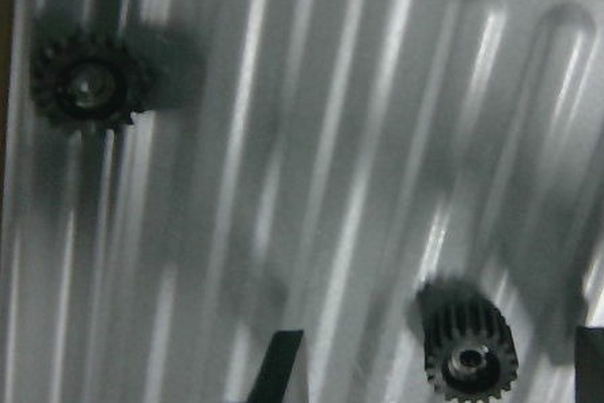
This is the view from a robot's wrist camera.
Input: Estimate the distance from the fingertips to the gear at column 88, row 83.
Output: About 10.5cm straight-line.
